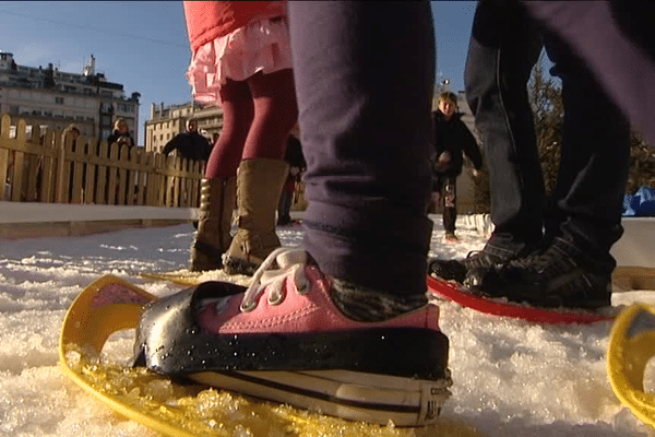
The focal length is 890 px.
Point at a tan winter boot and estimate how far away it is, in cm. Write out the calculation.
Location: (255, 214)
Edges: (242, 273), (268, 158)
Size in pixels = sqrt((268 - 242)^2 + (273 - 158)^2) = 118 px
Actual size ≈ 21.9 cm
Distance from the camera = focal length * actual size / size in pixels = 890 * 21.9 / 118 = 165.2 cm
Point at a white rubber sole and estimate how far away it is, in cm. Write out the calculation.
Location: (342, 392)
Edges: (189, 377), (442, 403)
Size in pixels = sqrt((442 - 189)^2 + (403 - 377)^2) = 254 px
Actual size ≈ 20.7 cm
Distance from the camera = focal length * actual size / size in pixels = 890 * 20.7 / 254 = 72.5 cm
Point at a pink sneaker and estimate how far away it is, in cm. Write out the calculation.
Location: (300, 346)
Edges: (143, 316), (449, 375)
Size in pixels = sqrt((449 - 143)^2 + (375 - 316)^2) = 312 px
Actual size ≈ 26.0 cm
Distance from the camera = focal length * actual size / size in pixels = 890 * 26.0 / 312 = 74.2 cm
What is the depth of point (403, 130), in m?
0.72
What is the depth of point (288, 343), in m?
0.74
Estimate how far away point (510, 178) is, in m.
1.36
